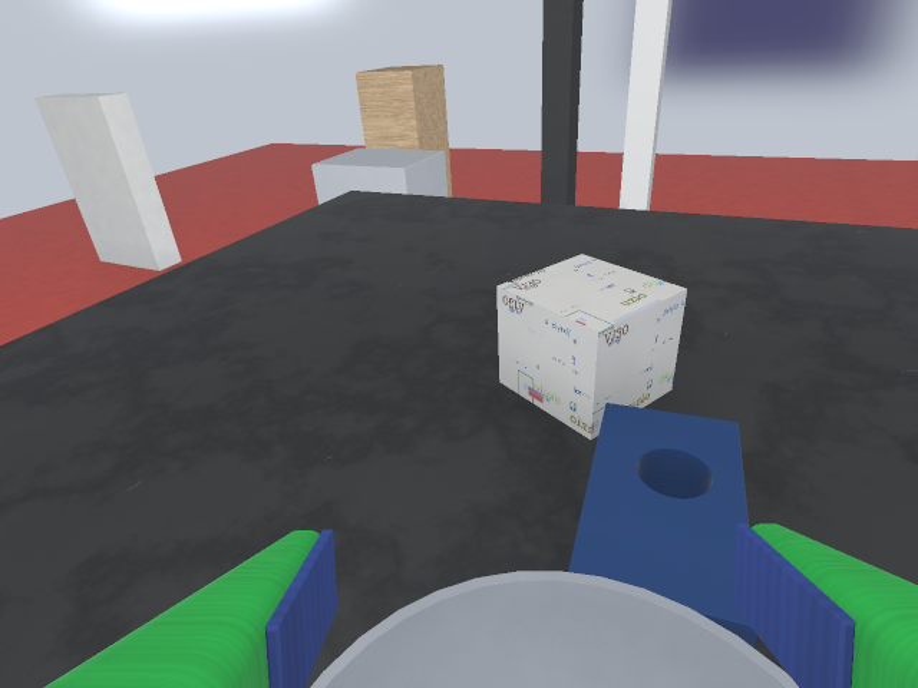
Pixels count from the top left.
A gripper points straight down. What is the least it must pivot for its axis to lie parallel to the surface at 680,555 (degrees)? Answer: 90
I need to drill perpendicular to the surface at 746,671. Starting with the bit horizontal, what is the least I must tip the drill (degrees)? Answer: 7
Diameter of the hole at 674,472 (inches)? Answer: 1
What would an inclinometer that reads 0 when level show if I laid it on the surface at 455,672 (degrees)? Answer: 60
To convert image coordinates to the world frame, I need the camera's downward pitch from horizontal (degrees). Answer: 30
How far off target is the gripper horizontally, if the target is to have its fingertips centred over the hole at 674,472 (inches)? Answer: 4
